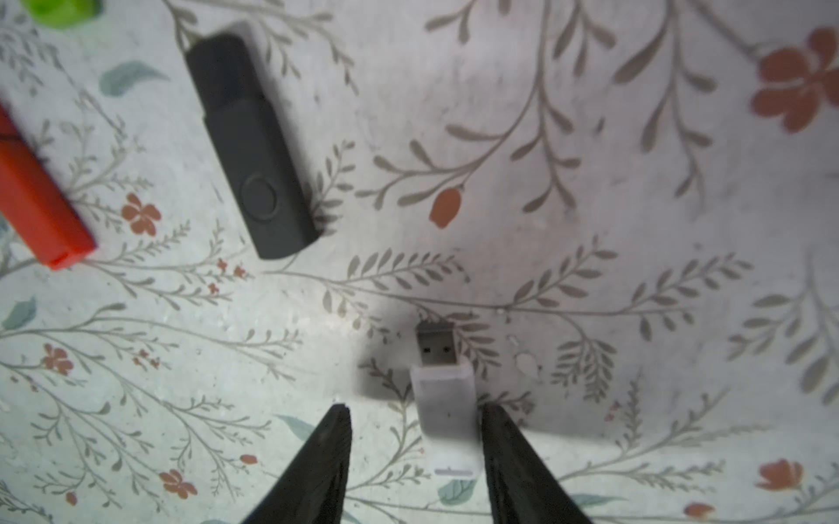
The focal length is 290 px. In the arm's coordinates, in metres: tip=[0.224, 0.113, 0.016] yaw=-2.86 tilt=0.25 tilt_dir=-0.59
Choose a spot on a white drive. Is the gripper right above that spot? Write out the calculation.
White drive: pixel (446, 417)
Spot straight below the gripper: (420, 409)
Offset right in the image ≈ 0.010 m
Offset up in the image ≈ -0.002 m
Image right, in the arm's axes = (cos(yaw), sin(yaw)) = (cos(-2.86), sin(-2.86)) = (-0.961, -0.278)
Image up, in the arm's axes = (-sin(yaw), cos(yaw)) = (0.278, -0.961)
Move = offset right × image right + offset up × image up = 0.010 × (-0.961, -0.278) + (-0.002) × (0.278, -0.961) = (-0.010, -0.001) m
Goal = tip + move = (0.224, 0.113) + (-0.010, -0.001) = (0.214, 0.112) m
Distance to move = √((-0.010)² + (-0.001)²) = 0.010 m
Lined up (within 0.02 m)? 0.010 < 0.02, so yes
